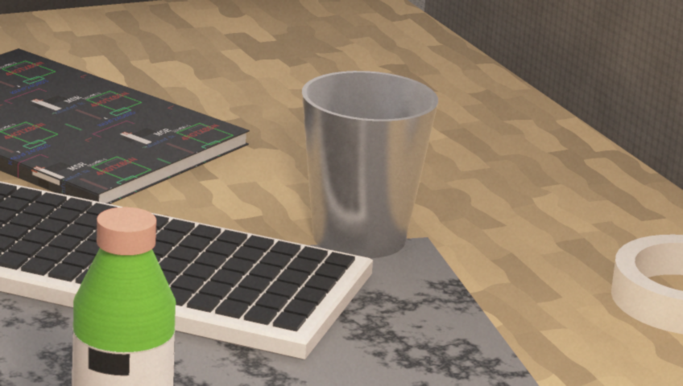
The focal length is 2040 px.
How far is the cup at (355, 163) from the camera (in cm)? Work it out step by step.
Real size ≈ 12.8 cm
Edges: (337, 251), (375, 72)
Size in pixels = √((375 - 337)² + (251 - 72)²) = 183 px
Distance = focal length · real size / size in pixels = 2040 · 12.8 / 183 = 142.7 cm
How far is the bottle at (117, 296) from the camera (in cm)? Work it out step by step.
Real size ≈ 5.1 cm
Edges: (74, 296), (173, 297)
Size in pixels = √((173 - 74)² + (297 - 296)²) = 99 px
Distance = focal length · real size / size in pixels = 2040 · 5.1 / 99 = 105.1 cm
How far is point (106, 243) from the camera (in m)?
1.034
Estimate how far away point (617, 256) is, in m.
1.350
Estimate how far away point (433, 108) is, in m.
1.348
